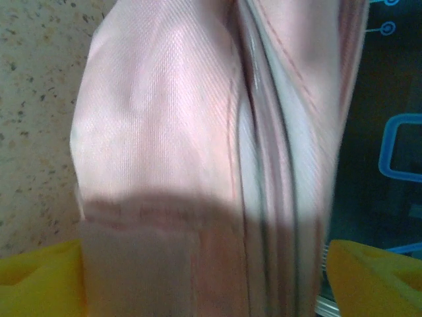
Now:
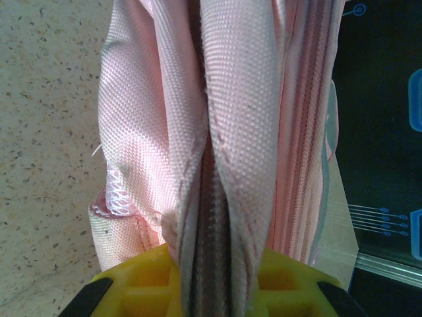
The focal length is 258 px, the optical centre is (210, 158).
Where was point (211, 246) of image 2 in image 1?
moved
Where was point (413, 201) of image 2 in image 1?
[366, 243]
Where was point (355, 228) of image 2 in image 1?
hidden
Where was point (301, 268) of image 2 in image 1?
on the gripper
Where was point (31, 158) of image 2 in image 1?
out of view
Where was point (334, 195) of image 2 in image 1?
hidden
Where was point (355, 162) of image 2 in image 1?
hidden
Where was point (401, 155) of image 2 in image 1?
[364, 197]
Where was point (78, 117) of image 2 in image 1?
[30, 48]
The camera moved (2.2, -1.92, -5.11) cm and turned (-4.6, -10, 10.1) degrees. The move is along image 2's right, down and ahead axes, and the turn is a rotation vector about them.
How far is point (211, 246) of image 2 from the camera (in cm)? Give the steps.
In image 1: it moved, so can't triangulate
Depth ≈ 6.4 cm
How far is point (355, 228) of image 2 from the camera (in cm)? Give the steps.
In image 1: hidden, so can't triangulate
Depth ≈ 77.4 cm
